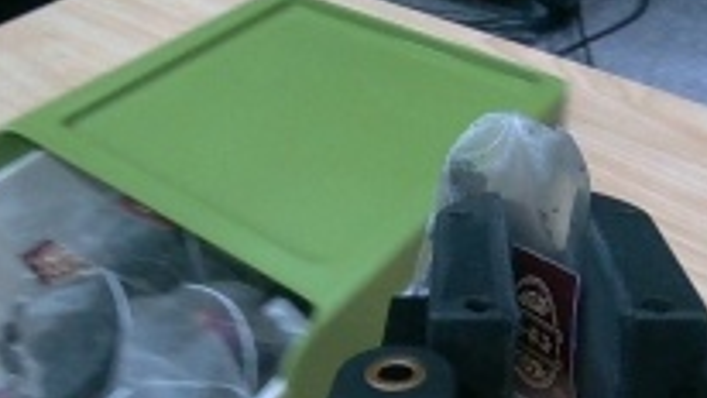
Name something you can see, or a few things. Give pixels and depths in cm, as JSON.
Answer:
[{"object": "lid", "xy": [265, 132], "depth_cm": 24.2}]

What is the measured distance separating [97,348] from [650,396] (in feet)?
0.593

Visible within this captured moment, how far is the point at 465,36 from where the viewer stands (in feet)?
1.749

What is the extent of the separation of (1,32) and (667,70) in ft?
4.394

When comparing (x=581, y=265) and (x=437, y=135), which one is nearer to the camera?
(x=581, y=265)

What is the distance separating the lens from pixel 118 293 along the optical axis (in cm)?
22.6

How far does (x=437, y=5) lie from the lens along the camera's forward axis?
175.6 cm

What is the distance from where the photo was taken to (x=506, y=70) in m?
0.254

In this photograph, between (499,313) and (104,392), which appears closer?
(499,313)

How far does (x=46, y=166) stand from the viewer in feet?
0.863

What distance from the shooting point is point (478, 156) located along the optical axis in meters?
0.099

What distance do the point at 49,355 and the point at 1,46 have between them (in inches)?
17.09

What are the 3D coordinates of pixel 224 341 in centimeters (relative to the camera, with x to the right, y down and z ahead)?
(-3.2, 3.7, 19.6)

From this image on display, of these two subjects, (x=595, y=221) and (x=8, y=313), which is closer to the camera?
(x=595, y=221)

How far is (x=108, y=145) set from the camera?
243 mm

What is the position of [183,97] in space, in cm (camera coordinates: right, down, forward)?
(-5.6, -3.4, 26.3)

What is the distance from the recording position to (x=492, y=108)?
9.42 inches

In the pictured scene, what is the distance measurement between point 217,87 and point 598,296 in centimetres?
20.4
